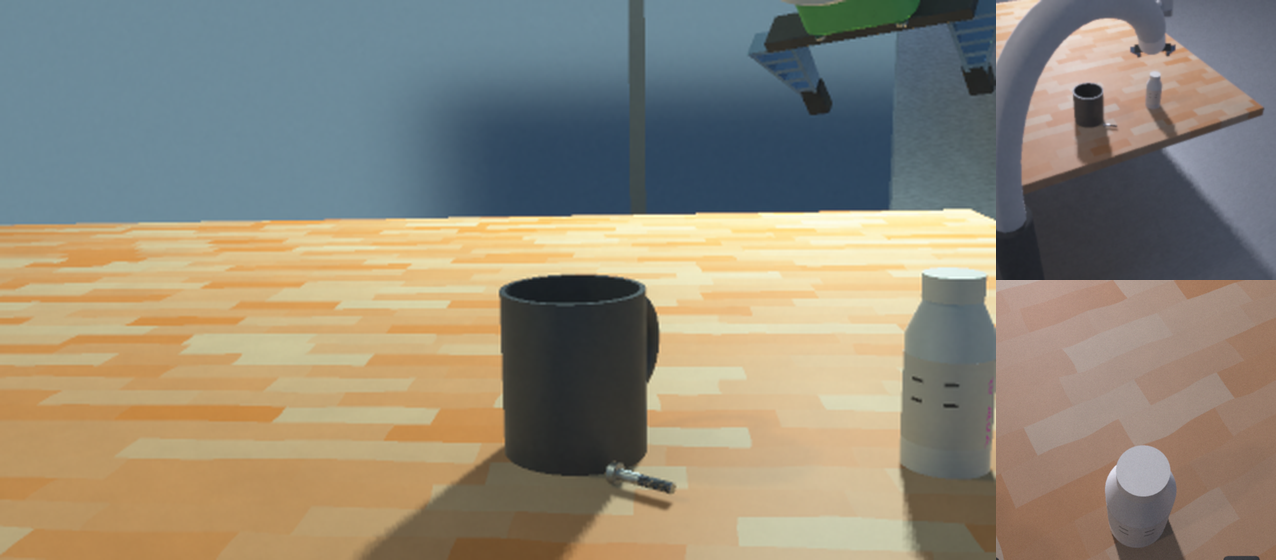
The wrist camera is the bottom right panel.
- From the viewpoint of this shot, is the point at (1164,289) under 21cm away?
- Nope.
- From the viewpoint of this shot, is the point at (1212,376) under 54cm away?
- Yep.
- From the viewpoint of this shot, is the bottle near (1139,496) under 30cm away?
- Yep.
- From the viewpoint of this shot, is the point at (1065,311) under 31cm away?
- Nope.
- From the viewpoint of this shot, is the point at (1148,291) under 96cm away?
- Yep.
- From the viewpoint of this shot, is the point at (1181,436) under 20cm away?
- Nope.
